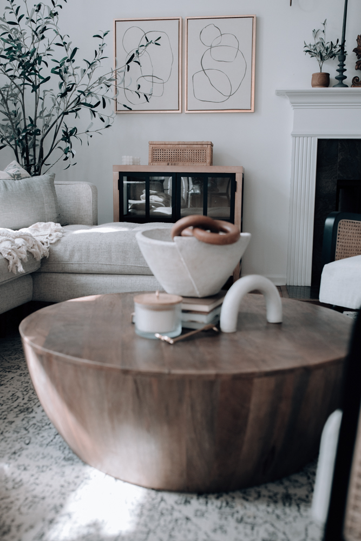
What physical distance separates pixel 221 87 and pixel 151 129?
25.4 inches

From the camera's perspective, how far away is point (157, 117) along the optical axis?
3.50 m

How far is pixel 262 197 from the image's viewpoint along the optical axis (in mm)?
3443

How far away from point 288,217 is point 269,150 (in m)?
0.55

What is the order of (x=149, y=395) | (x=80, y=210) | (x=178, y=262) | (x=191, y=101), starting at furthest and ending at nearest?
(x=191, y=101) → (x=80, y=210) → (x=178, y=262) → (x=149, y=395)

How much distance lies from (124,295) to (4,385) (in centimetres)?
60

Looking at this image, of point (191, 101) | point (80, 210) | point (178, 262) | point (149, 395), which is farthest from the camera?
point (191, 101)

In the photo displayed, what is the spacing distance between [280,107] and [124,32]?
4.53 feet

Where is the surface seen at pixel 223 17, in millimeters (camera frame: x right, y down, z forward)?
(331, -1941, 3293)

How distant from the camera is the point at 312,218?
3.35 metres

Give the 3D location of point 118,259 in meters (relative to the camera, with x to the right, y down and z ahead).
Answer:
(-0.32, -0.05, 2.21)

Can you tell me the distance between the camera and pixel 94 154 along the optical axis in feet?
11.8

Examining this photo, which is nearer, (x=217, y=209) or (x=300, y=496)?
(x=300, y=496)

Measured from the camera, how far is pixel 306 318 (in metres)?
1.14

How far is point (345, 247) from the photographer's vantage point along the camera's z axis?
2.04 m

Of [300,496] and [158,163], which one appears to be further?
[158,163]

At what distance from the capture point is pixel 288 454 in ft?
3.09

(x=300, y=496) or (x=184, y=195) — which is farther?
(x=184, y=195)

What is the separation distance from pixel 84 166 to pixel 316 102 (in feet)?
6.27

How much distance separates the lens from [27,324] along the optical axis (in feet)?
3.50

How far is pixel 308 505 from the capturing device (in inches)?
36.9

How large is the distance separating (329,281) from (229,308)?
0.96m

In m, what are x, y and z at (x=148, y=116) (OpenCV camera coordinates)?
(-0.26, -1.26, 3.51)
